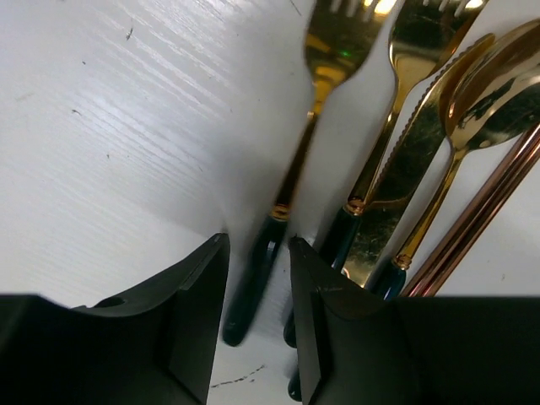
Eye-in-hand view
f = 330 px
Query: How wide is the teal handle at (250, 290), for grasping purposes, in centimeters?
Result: about 1.2 cm
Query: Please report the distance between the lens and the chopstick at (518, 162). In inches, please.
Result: about 5.0 in
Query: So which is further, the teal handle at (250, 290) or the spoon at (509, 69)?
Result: the teal handle
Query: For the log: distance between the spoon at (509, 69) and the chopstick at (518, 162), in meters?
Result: about 0.044 m
